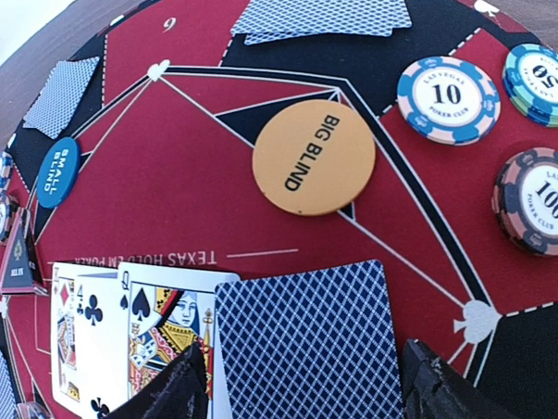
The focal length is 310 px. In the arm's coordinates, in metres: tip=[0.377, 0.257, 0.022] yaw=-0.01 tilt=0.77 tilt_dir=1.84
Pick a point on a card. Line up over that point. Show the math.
Card: at (172, 316)
Going straight down, the gripper lands at: (306, 361)
Error right in the picture: about -0.056 m
Error up in the picture: about 0.012 m
Picture right, in the arm's axes = (cos(yaw), sin(yaw)) = (cos(-0.01), sin(-0.01)) = (1.000, -0.010)
Picture up, in the arm's axes = (-sin(yaw), cos(yaw)) = (0.010, 1.000)
Move = error right * picture right + error up * picture up = -0.056 * (1.000, -0.010) + 0.012 * (0.010, 1.000) = (-0.056, 0.013) m
Target = tip + move = (0.377, 0.257) + (-0.056, 0.013) = (0.321, 0.270) m
Length of the move = sqrt((-0.056)^2 + 0.013^2) = 0.057 m
Lined up already (within 0.02 m)? 0.057 >= 0.02, so no
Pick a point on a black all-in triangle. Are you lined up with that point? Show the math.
Black all-in triangle: at (249, 121)
Going straight down, the gripper lands at: (306, 361)
Error right in the picture: about -0.026 m
Error up in the picture: about 0.097 m
Picture right, in the arm's axes = (cos(yaw), sin(yaw)) = (cos(-0.01), sin(-0.01)) = (1.000, -0.010)
Picture up, in the arm's axes = (-sin(yaw), cos(yaw)) = (0.010, 1.000)
Move = error right * picture right + error up * picture up = -0.026 * (1.000, -0.010) + 0.097 * (0.010, 1.000) = (-0.025, 0.097) m
Target = tip + move = (0.377, 0.257) + (-0.025, 0.097) = (0.352, 0.354) m
Length of the move = sqrt((-0.025)^2 + 0.097^2) = 0.100 m
Lined up (within 0.02 m)? 0.100 >= 0.02, so no
